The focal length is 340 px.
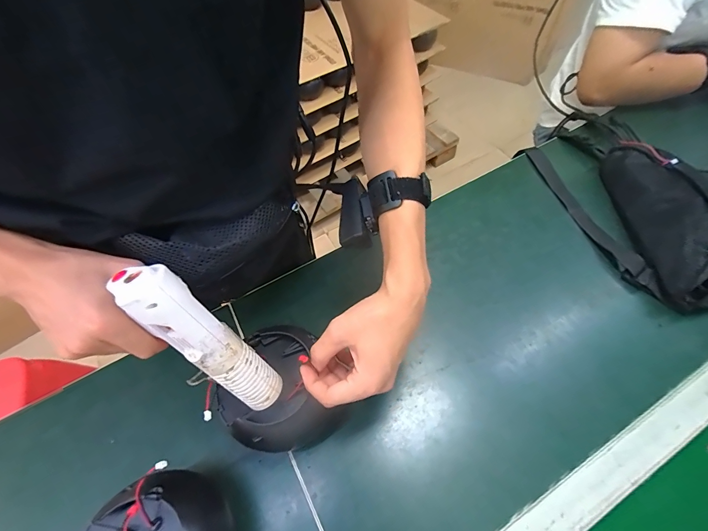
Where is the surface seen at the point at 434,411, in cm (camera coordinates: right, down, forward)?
(9.6, 17.5, 40.1)

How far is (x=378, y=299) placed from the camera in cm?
29.5

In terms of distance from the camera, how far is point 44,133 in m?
0.20

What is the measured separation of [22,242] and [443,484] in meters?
0.45

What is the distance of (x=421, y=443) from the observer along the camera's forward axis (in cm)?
38.6

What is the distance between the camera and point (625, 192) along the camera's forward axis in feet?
1.77

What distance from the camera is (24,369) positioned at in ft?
2.57

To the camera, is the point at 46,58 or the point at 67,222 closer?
the point at 46,58

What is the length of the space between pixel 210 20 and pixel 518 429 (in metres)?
0.47

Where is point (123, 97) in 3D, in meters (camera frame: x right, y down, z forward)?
(-0.140, -0.102, 0.203)

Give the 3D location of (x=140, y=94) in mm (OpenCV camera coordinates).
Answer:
(-131, -106, 207)

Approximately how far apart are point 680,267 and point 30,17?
65.3 cm

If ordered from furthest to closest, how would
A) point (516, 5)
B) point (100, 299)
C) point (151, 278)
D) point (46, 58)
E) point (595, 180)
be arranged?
point (516, 5) → point (595, 180) → point (100, 299) → point (151, 278) → point (46, 58)

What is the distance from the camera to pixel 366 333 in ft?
0.95

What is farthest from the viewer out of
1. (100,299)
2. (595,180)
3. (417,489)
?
(595,180)

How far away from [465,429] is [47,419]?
20.95 inches

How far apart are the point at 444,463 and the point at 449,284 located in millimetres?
229

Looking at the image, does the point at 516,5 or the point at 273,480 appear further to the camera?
the point at 516,5

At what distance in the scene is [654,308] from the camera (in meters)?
0.45

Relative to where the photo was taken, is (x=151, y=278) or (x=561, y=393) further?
(x=561, y=393)

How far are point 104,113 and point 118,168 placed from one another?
0.04m

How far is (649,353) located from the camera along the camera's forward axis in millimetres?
412

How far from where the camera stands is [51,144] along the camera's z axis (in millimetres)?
207
